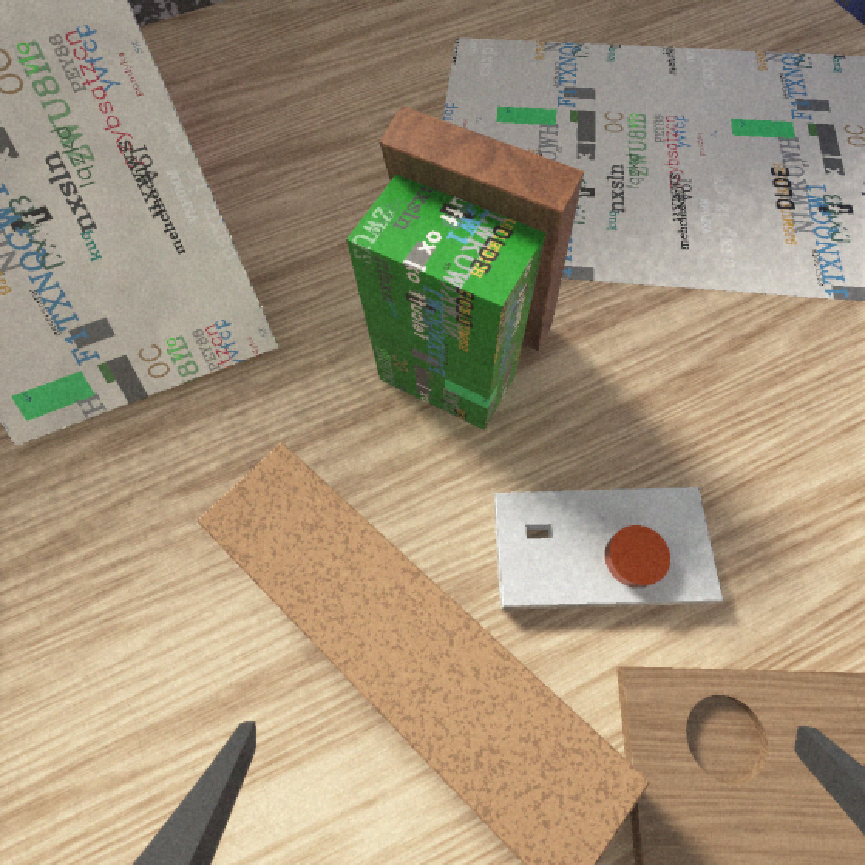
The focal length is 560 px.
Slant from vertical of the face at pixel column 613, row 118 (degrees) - 90 degrees
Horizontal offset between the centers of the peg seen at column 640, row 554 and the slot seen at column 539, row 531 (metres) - 0.043 metres
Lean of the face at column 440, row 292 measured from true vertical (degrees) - 0 degrees
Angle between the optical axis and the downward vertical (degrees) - 23 degrees
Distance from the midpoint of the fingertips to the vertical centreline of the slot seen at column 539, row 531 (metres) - 0.075 metres
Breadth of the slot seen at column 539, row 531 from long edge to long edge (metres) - 0.006 metres
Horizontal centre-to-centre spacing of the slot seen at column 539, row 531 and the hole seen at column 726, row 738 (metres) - 0.108 metres
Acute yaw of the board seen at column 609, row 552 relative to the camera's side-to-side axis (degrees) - 1 degree
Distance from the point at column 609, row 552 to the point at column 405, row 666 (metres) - 0.102 metres
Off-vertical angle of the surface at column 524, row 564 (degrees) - 90 degrees
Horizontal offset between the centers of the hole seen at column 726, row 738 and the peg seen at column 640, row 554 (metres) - 0.076 metres
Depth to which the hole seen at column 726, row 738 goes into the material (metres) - 0.007 metres
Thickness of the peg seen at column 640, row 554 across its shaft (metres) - 0.026 metres
